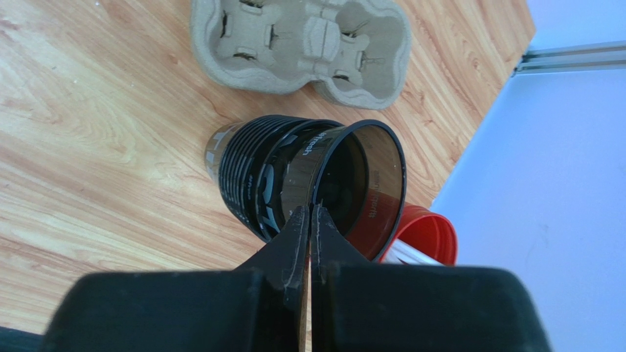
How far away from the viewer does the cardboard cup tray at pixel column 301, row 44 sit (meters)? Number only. 0.27
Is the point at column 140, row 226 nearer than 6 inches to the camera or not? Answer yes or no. No.
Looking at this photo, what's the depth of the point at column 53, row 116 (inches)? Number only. 10
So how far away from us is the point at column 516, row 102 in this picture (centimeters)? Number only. 57
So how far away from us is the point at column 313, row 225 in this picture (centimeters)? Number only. 12
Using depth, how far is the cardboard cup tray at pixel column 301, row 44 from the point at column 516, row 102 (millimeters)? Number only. 493
